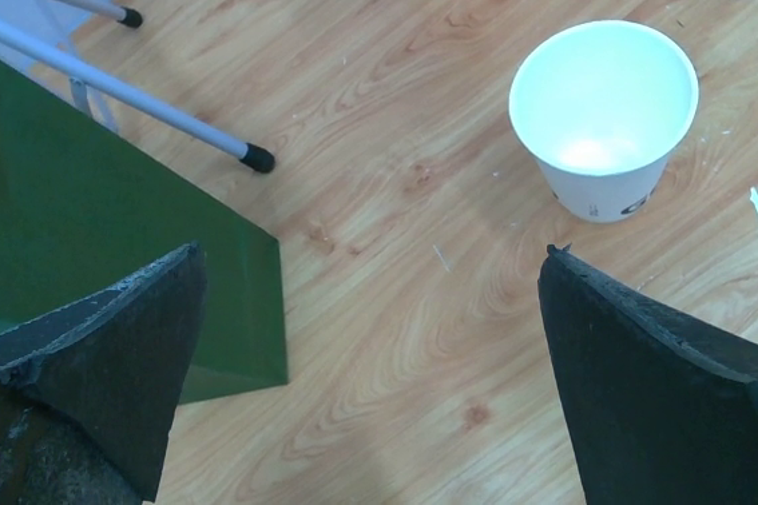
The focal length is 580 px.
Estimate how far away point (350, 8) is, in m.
0.52
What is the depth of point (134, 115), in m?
0.57
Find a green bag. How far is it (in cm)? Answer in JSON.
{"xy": [50, 210], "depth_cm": 24.6}
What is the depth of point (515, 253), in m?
0.39
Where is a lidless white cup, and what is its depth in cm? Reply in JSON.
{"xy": [606, 83], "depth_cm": 32.7}
